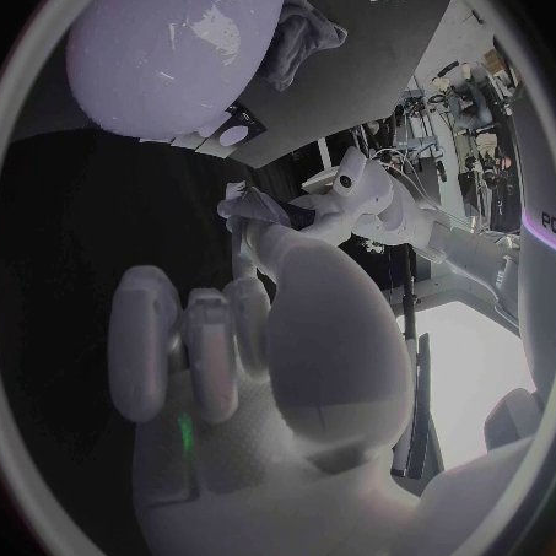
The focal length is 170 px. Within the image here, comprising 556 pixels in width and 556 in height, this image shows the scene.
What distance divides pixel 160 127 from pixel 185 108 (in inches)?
0.96

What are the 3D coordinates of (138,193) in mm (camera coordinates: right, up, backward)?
(-532, 256, -458)

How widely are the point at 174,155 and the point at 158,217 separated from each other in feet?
0.968

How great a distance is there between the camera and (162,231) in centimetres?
56.2

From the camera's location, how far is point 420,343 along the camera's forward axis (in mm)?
420

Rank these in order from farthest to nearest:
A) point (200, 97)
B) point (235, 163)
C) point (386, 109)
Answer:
point (235, 163), point (386, 109), point (200, 97)

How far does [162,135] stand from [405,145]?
148.5 cm

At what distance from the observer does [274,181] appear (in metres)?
1.858

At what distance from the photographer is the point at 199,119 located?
3.87 inches

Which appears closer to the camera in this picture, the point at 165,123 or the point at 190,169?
the point at 165,123

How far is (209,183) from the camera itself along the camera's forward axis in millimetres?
841

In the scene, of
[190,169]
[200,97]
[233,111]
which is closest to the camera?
[200,97]

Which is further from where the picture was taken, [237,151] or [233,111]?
[237,151]

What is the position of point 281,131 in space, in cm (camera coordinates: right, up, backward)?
(1.3, 38.6, -46.2)

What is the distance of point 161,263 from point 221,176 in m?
0.636

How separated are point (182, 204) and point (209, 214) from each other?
176mm

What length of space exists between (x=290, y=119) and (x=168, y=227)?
1.874 feet

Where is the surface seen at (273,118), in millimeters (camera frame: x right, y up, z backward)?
(-13, 359, -379)

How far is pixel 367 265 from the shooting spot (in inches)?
103.62

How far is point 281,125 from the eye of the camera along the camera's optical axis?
42.7 cm

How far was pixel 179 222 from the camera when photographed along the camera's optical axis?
2.115ft

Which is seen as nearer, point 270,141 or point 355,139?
point 270,141

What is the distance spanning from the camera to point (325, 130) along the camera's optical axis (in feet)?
1.680
